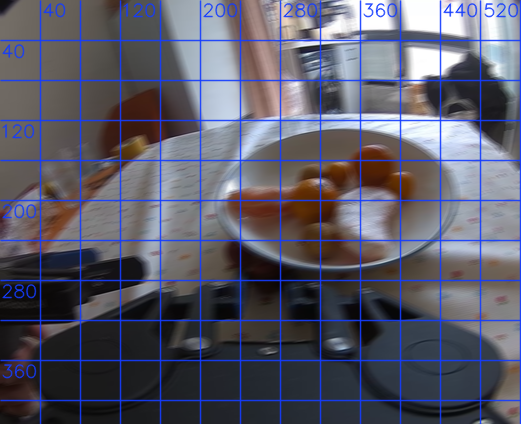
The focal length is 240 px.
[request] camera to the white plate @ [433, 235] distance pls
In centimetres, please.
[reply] 12.1 centimeters
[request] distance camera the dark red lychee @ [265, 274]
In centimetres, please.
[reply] 14.4 centimeters
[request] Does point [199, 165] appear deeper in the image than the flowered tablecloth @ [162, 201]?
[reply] yep
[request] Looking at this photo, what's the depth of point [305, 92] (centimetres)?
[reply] 146.3 centimeters
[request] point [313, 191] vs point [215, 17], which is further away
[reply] point [215, 17]
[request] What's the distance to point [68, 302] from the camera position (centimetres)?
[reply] 7.9 centimeters
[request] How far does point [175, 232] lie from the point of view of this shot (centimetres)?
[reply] 24.6 centimeters
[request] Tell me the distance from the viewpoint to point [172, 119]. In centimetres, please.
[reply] 102.9 centimeters
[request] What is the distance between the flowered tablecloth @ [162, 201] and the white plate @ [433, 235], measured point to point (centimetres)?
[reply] 28.8 centimeters
